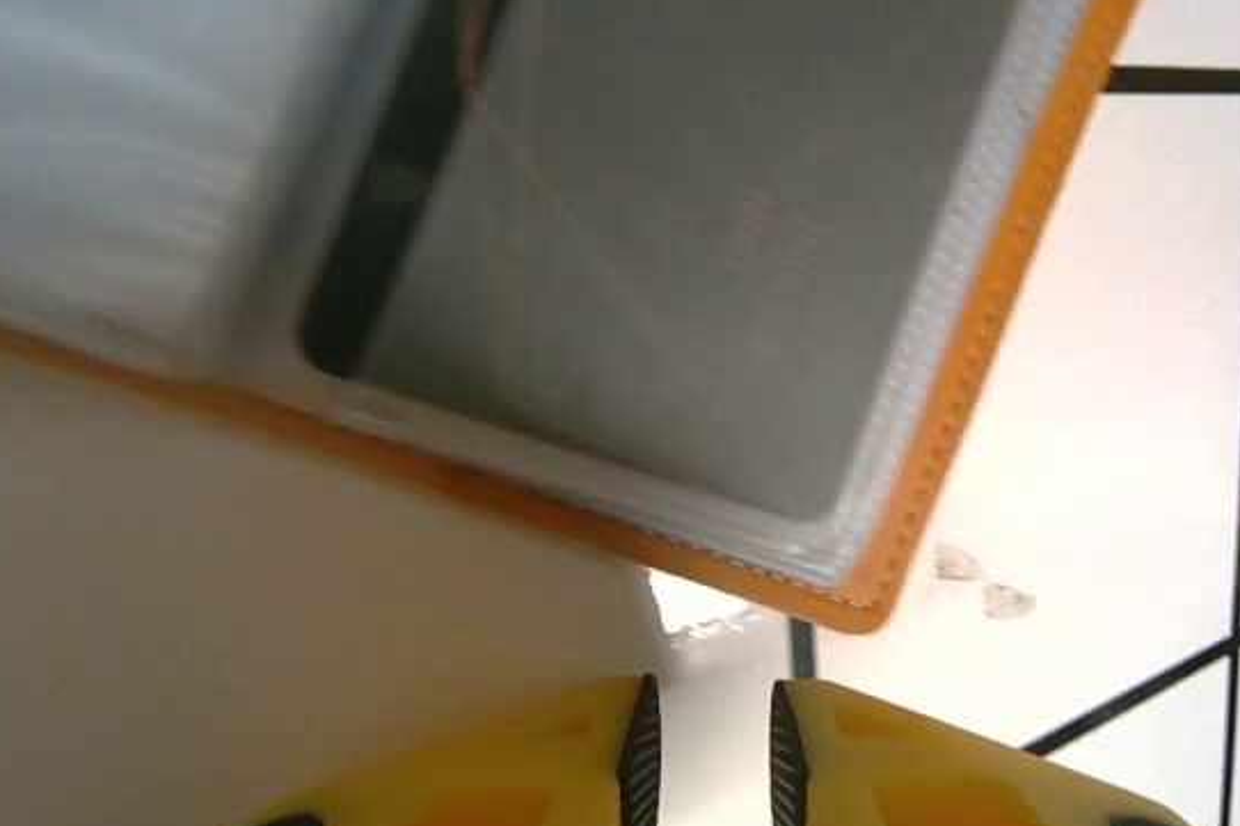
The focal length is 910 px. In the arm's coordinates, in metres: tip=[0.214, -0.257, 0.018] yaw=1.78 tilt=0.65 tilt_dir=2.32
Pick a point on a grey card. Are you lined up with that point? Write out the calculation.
Grey card: at (730, 179)
Spot straight below the gripper: (668, 683)
Error right in the picture ≈ 0.007 m
Error up in the picture ≈ 0.055 m
Picture right, in the arm's axes = (cos(yaw), sin(yaw)) = (cos(1.78), sin(1.78)) = (-0.208, 0.978)
Picture up, in the arm's axes = (-sin(yaw), cos(yaw)) = (-0.978, -0.208)
Move = error right * picture right + error up * picture up = 0.007 * (-0.208, 0.978) + 0.055 * (-0.978, -0.208) = (-0.055, -0.005) m
Goal = tip + move = (0.214, -0.257) + (-0.055, -0.005) = (0.159, -0.262) m
Distance to move = sqrt((-0.055)^2 + (-0.005)^2) = 0.055 m
Lined up (within 0.02 m)? 0.055 >= 0.02, so no
